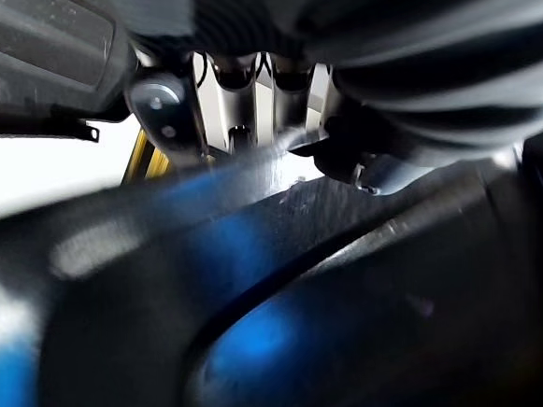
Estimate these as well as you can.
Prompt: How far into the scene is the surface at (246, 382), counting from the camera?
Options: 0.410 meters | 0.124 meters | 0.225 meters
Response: 0.124 meters

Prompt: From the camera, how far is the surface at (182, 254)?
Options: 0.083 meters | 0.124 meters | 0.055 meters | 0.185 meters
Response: 0.124 meters

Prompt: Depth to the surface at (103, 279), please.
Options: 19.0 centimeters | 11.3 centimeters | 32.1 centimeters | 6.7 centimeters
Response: 11.3 centimeters

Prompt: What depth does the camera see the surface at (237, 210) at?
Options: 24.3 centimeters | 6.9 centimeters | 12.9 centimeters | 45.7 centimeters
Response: 12.9 centimeters

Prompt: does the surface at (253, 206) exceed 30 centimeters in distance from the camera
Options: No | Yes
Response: No

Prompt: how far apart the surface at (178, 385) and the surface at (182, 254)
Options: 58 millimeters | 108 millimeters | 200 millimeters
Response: 58 millimeters

